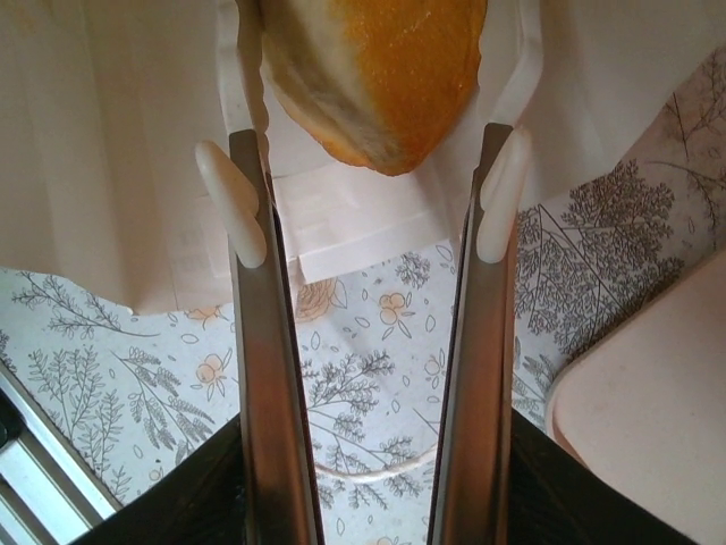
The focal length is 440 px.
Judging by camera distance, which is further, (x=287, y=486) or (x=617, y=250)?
(x=617, y=250)

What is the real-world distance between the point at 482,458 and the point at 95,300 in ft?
0.803

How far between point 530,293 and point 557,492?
0.187 metres

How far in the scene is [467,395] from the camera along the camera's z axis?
0.075 meters

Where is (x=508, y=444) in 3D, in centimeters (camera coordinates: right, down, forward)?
(2.4, 2.8, 7.4)

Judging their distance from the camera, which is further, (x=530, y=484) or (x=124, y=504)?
(x=124, y=504)

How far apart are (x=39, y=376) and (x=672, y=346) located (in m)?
0.349

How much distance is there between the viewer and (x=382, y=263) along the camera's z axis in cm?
23.8

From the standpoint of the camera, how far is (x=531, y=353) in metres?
0.236

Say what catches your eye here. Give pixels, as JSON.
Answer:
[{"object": "roll", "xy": [374, 68]}]

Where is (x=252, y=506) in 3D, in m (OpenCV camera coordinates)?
(-0.018, 0.037, 0.071)

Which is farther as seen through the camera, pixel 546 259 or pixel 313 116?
pixel 546 259

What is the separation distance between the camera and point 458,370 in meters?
0.076

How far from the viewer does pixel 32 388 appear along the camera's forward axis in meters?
0.250

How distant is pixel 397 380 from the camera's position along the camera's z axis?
24.0 centimetres

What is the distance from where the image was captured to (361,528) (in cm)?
24.4

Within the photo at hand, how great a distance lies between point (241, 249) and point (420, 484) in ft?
0.671

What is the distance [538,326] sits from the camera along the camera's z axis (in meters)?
0.235
